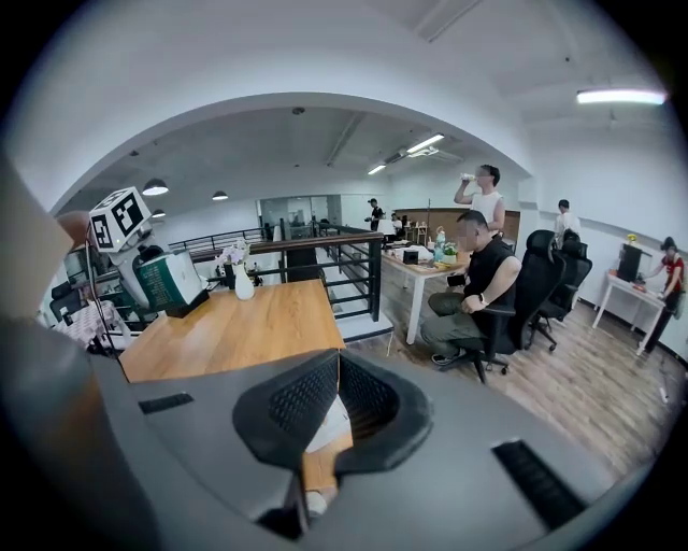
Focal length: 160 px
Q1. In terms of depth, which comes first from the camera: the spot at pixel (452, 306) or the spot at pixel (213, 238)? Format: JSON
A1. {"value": "spot at pixel (452, 306)"}

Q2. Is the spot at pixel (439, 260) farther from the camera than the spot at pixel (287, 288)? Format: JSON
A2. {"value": true}

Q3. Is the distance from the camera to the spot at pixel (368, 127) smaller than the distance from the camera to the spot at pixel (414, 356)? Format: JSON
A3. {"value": false}

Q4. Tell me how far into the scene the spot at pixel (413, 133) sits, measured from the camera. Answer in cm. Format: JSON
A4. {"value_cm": 331}

